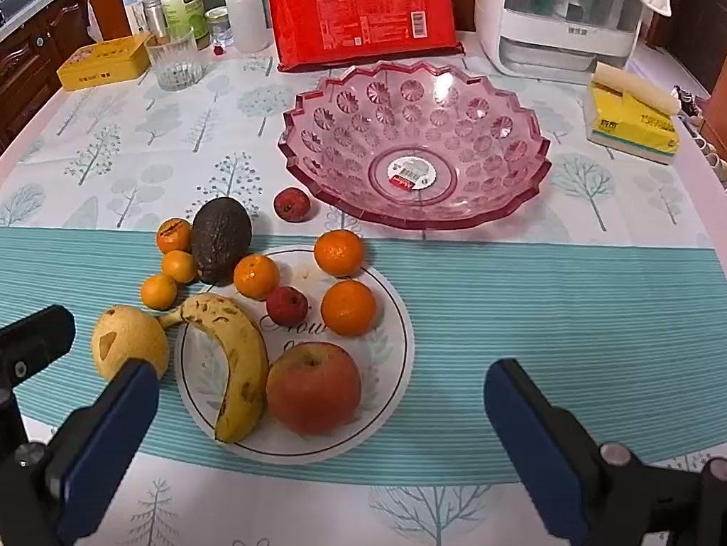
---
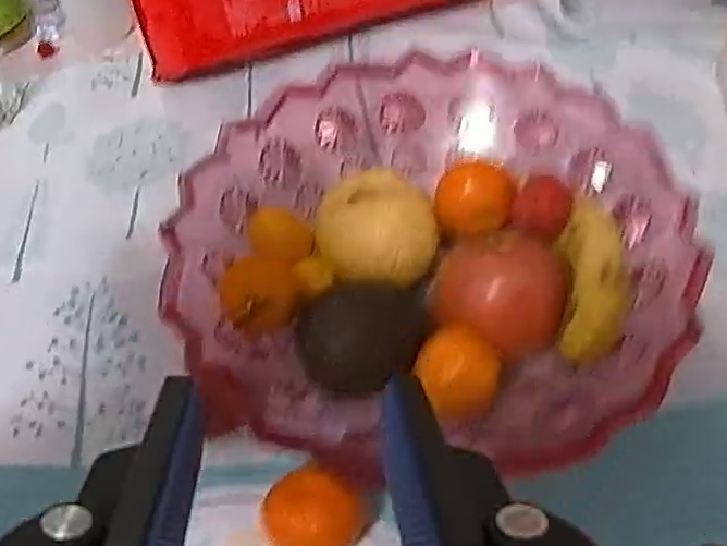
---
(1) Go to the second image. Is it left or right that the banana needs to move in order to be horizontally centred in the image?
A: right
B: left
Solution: B
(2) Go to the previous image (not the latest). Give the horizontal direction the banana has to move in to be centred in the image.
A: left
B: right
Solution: B
